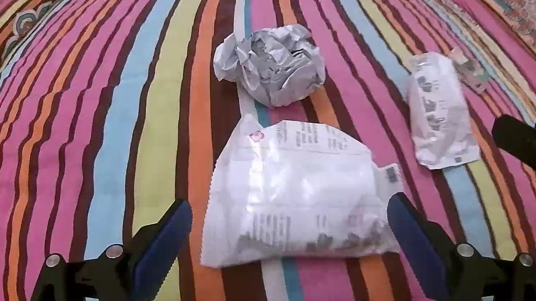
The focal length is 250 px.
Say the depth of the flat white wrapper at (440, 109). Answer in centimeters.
The flat white wrapper at (440, 109) sits about 17.1 centimeters away.
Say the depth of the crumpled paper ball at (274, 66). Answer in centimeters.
The crumpled paper ball at (274, 66) sits about 15.9 centimeters away.
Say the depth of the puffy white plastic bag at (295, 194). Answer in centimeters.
The puffy white plastic bag at (295, 194) sits about 12.0 centimeters away.
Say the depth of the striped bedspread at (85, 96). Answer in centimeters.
The striped bedspread at (85, 96) sits about 17.4 centimeters away.
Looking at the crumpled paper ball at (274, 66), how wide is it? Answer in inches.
The crumpled paper ball at (274, 66): about 2.2 inches.
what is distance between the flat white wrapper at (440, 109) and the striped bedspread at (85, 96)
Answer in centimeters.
About 30.8 centimeters, straight-line.
